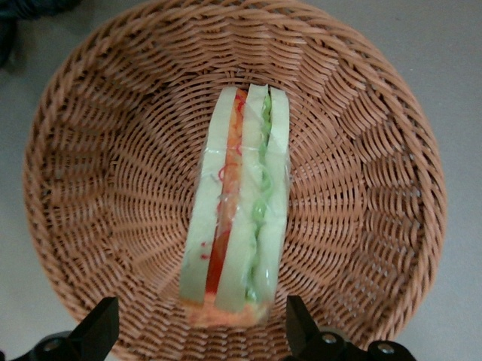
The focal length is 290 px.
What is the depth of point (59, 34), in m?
0.241
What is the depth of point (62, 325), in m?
0.299
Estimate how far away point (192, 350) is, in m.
0.241
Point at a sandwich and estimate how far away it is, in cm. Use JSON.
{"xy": [239, 203], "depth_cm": 16.3}
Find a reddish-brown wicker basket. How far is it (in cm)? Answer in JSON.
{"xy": [90, 173], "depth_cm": 22.8}
